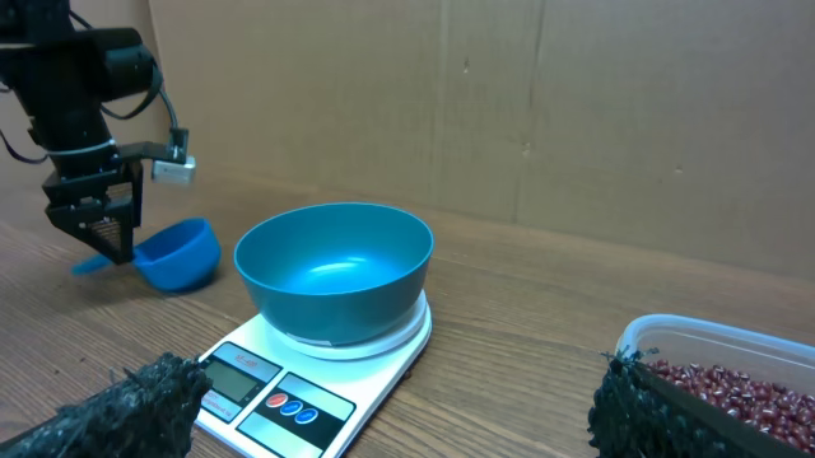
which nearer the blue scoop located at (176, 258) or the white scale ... The white scale
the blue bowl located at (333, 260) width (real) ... 136 millimeters
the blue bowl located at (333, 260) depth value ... 432 millimeters
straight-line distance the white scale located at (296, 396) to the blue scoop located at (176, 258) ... 225 millimeters
